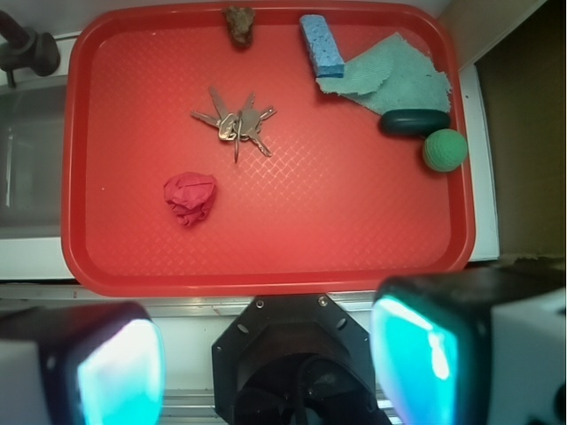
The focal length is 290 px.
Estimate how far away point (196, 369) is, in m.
0.284
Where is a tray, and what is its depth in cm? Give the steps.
Pixel: (355, 231)
Edges: (64, 154), (420, 141)
Apparent size = √((420 − 64)² + (154 − 141)²) = 356 px
Actual size ≈ 36.2 cm
Depth = focal length × actual size / apparent size = 290 × 36.2 / 356 = 29.5 cm
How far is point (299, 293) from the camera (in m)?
0.268
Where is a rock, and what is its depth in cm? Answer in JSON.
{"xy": [238, 24], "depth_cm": 28.8}
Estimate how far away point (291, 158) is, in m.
0.295
